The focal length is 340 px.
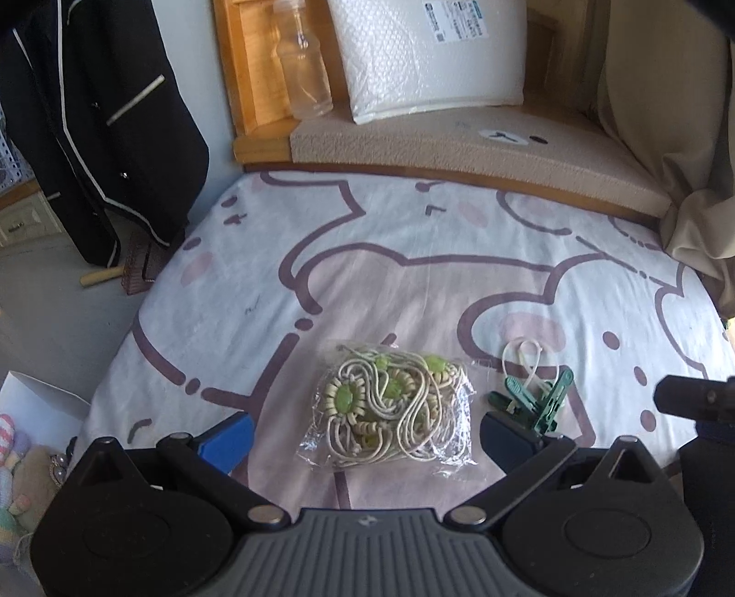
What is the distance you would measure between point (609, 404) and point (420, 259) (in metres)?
0.204

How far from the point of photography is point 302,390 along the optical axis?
0.230m

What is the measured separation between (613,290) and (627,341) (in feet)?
0.203

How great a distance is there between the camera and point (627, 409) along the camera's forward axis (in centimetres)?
21.1

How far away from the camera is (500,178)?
34.6cm

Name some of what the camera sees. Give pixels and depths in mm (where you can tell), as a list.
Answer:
- black jacket (92,115)
- bubble mailer (427,55): 327 mm

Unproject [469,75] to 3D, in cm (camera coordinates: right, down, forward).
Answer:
(14.4, -35.1, 37.2)

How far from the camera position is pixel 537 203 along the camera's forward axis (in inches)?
13.86

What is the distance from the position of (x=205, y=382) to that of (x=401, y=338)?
0.151 metres

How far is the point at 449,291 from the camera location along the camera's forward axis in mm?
277

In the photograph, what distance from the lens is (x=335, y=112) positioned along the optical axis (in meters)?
0.376

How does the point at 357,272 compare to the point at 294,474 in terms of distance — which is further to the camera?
the point at 357,272

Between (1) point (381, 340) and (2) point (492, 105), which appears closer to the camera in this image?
(1) point (381, 340)

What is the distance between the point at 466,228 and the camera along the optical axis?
1.052ft

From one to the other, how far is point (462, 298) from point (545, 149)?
24.4cm

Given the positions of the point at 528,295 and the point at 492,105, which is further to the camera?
the point at 492,105

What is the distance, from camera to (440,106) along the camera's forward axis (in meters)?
0.386

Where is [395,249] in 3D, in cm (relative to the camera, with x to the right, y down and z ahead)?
(2.6, -6.9, 30.6)
